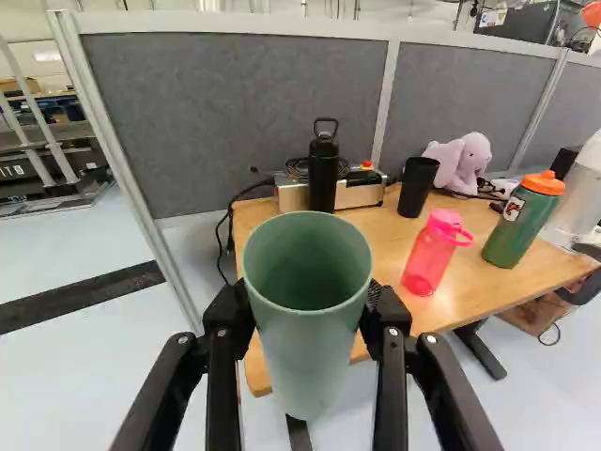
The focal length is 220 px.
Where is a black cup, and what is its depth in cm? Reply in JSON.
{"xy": [418, 185], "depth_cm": 63.2}
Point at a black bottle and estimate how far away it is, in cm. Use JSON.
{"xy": [324, 174], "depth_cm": 53.8}
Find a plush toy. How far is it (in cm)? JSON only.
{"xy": [462, 161], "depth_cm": 75.3}
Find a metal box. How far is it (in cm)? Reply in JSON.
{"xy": [359, 191], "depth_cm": 70.4}
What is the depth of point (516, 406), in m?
0.868
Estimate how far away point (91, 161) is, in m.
2.079
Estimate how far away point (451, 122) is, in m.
0.918
